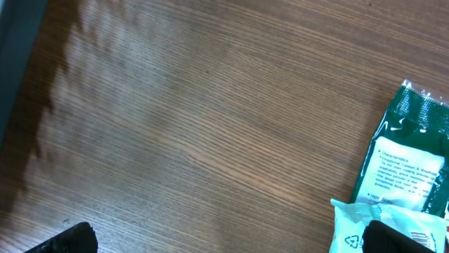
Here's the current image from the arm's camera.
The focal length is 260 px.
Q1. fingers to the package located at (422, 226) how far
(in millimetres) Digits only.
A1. 166

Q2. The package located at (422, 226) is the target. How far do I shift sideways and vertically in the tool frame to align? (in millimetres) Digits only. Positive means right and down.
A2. (137, 61)

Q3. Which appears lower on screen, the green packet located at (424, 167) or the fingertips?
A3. the fingertips

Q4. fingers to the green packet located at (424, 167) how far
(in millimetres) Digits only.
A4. 183

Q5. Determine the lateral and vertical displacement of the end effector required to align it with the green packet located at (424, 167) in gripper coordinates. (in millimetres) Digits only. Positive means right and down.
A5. (150, 31)

